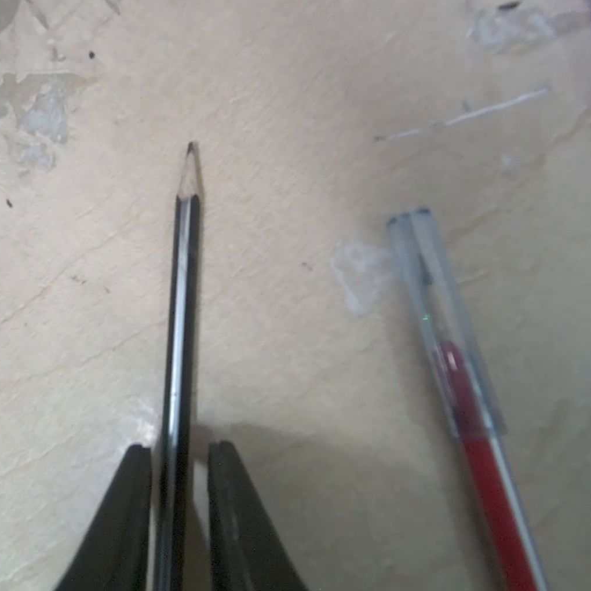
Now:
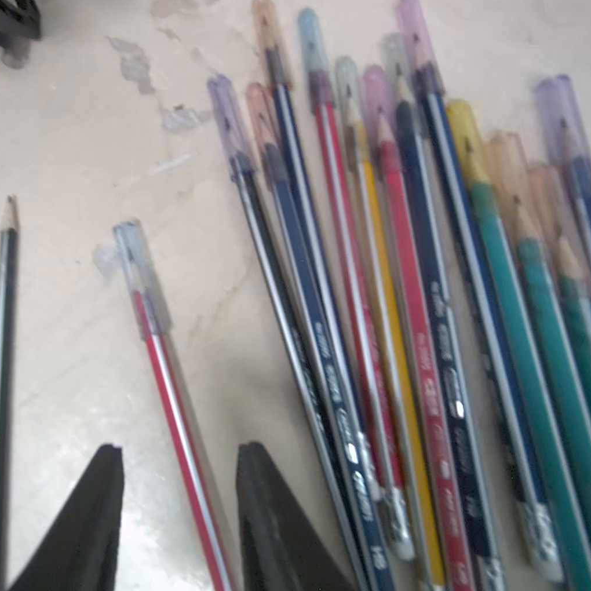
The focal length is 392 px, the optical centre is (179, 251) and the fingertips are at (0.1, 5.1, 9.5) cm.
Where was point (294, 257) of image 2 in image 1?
out of view
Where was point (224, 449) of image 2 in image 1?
out of view
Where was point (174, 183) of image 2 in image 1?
[501, 145]
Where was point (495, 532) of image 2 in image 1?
out of view
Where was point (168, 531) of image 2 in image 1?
out of view
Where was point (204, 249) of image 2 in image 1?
[572, 275]
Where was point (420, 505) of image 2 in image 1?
out of view
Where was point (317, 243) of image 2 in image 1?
out of view
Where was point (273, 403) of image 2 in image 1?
out of view
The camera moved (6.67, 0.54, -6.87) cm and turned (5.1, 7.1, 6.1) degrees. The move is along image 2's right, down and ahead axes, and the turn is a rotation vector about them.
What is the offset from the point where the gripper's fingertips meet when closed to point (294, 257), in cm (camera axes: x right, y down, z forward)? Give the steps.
Same point in image 1: out of view, so can't triangulate
Depth ≈ 15.1 cm
Right of the camera = (x - centre x) × depth / focal length = (294 - 179) × 15.1 / 392 = 4.4 cm
Down from the camera = (y - centre y) × depth / focal length = (257 - 251) × 15.1 / 392 = 0.2 cm
From the fingertips = (right, down, depth) - fingertips = (4.4, 0.2, 15.1) - (0.1, 5.1, 9.5) = (4.3, -4.9, 5.6) cm
Would the fingertips close on that exact spot? no
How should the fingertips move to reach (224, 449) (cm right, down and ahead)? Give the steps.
Same point in image 1: out of view, so can't triangulate
Depth ≈ 14.6 cm
Right of the camera ≈ 1.7 cm
Down from the camera ≈ 6.9 cm
From the fingertips = (right, down, depth) - fingertips = (1.7, 6.9, 14.6) - (0.1, 5.1, 9.5) = (1.6, 1.8, 5.1) cm
Would the fingertips close on that exact spot? no
